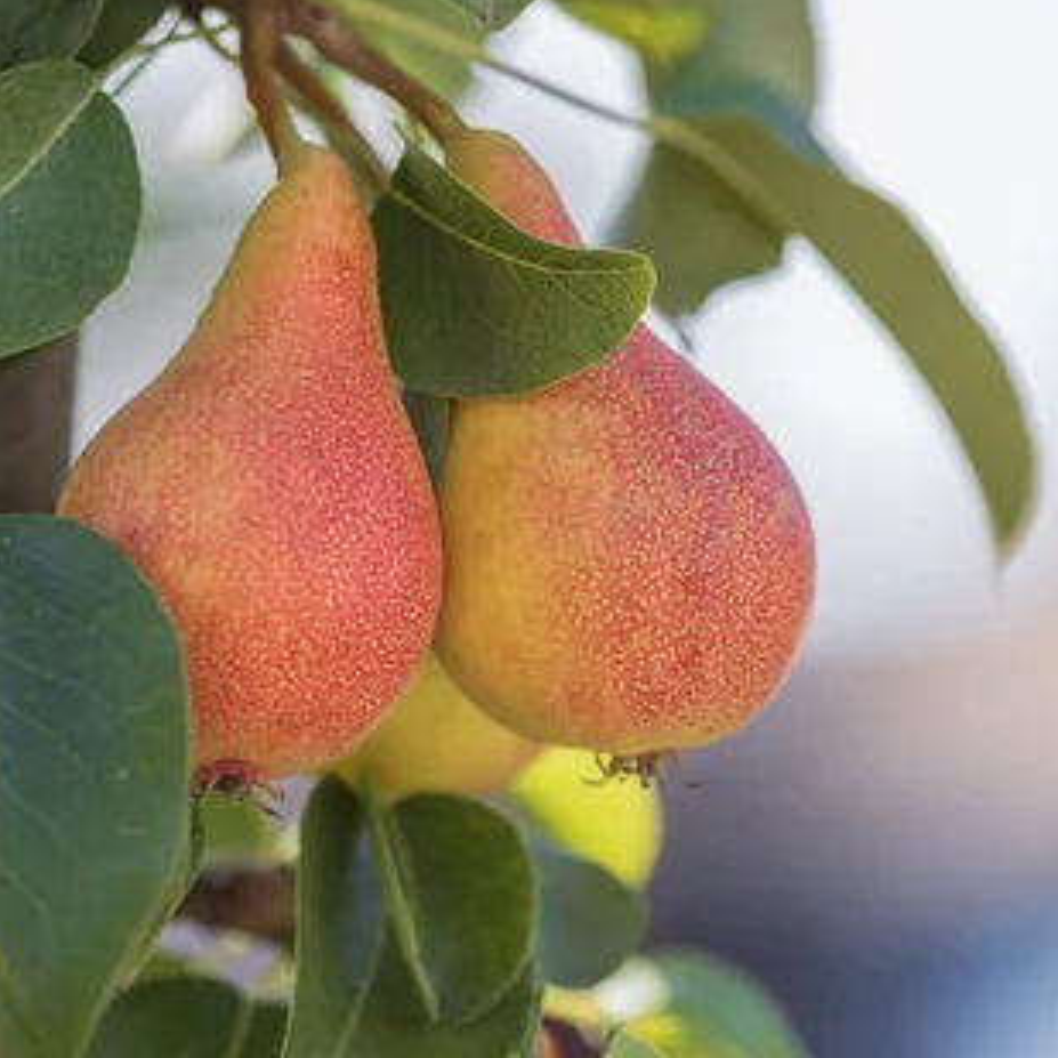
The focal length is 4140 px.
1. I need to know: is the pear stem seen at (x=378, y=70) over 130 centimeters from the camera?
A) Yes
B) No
B)
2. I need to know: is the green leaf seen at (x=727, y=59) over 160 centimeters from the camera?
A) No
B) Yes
A)
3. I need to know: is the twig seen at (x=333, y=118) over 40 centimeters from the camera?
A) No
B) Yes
B)
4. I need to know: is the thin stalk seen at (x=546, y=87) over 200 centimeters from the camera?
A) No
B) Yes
A)
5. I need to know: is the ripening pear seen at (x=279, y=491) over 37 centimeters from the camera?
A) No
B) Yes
B)
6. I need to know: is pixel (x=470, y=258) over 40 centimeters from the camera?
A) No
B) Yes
B)
